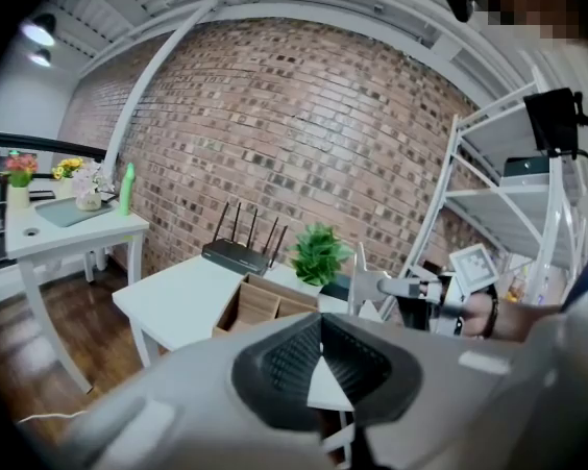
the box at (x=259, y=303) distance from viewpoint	0.341 m
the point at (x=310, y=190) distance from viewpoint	0.735 m
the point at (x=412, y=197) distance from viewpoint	0.670 m
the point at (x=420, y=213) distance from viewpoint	0.674 m
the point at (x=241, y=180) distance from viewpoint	0.766 m
